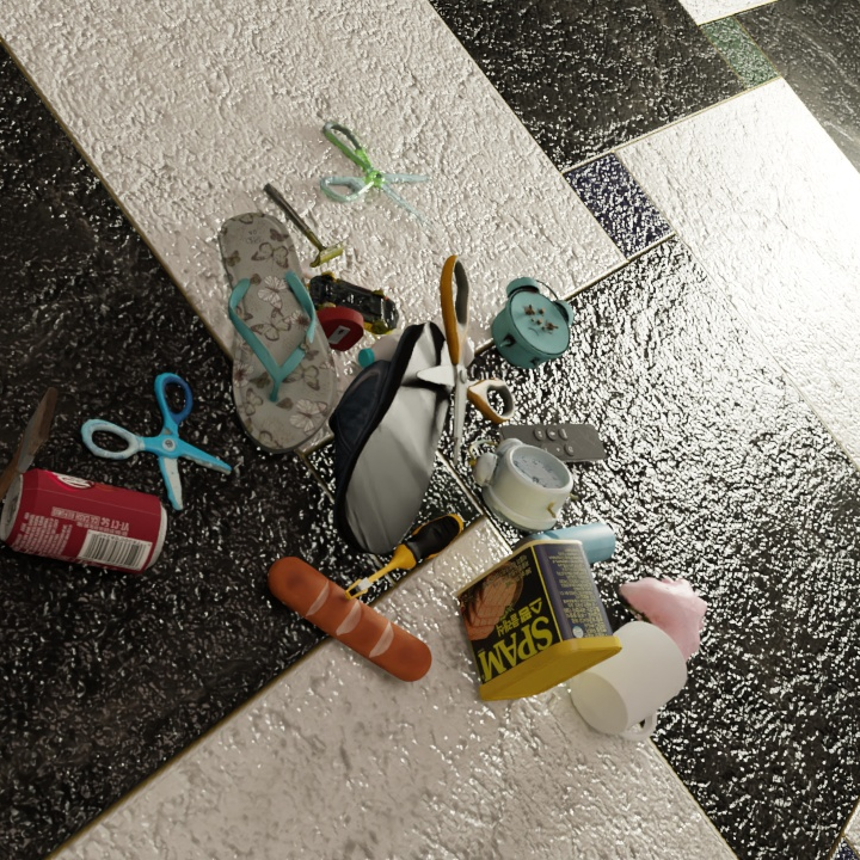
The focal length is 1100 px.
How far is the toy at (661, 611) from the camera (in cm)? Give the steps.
Endpoints: (625, 583), (696, 652)
True size ~ 10.4 cm
Size in the image = sqrt((696 - 625)**2 + (652 - 583)**2) = 99 px
Depth = focal length * true size / size in the image = 1100 * 10.4 / 99 = 115.6 cm
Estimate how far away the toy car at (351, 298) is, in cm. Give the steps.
Endpoints: (308, 284), (399, 322)
True size ~ 10.1 cm
Size in the image = sqrt((399 - 308)**2 + (322 - 284)**2) = 99 px
Depth = focal length * true size / size in the image = 1100 * 10.1 / 99 = 112.2 cm
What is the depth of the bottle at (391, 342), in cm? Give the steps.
Endpoints: (359, 351), (474, 352)
True size ~ 11.9 cm
Size in the image = sqrt((474 - 359)**2 + (352 - 351)**2) = 115 px
Depth = focal length * true size / size in the image = 1100 * 11.9 / 115 = 113.8 cm
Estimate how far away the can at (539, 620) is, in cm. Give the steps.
Endpoints: (469, 646), (600, 596)
True size ~ 12.6 cm
Size in the image = sqrt((600 - 469)**2 + (646 - 596)**2) = 140 px
Depth = focal length * true size / size in the image = 1100 * 12.6 / 140 = 99.0 cm
